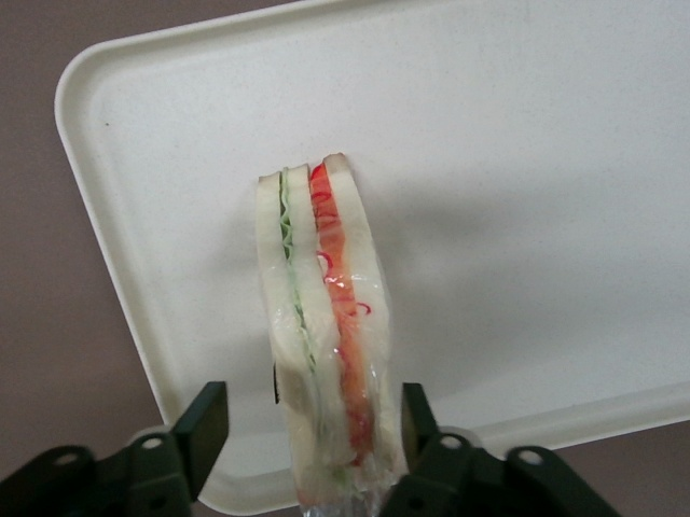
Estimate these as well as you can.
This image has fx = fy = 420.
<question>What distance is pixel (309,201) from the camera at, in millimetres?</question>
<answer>It's about 193 millimetres away.</answer>
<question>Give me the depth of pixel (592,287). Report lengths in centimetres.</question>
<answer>Looks like 24.0 centimetres.</answer>
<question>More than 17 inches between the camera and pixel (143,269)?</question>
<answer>no</answer>
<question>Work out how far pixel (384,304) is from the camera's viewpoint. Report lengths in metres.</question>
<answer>Somewhere near 0.158 metres.</answer>
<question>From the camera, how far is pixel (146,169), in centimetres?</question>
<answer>21.1 centimetres, roughly.</answer>
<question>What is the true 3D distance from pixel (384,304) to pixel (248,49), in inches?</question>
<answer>The distance is about 5.5 inches.</answer>
